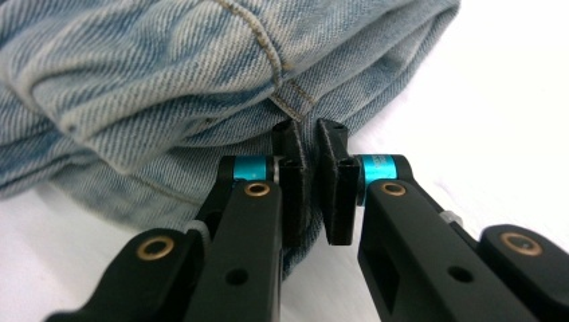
Say which is nearer to the lens: the jeans @ (167, 87) or pixel (18, 165).
jeans @ (167, 87)
Say which is nearer to the lens: pixel (196, 242) or pixel (354, 179).
pixel (196, 242)
Say which is nearer to the lens: pixel (499, 271) or pixel (247, 158).
pixel (499, 271)
Check: pixel (203, 106) nearer than 7 centimeters to camera? Answer yes or no.
No.
How much distance separates the camera from pixel (26, 125)? Use centimetres. Just the number.
10.8
In the actual world, pixel (354, 179) is how far from the jeans @ (167, 87)? Use centimetres. Just the number.
6.0
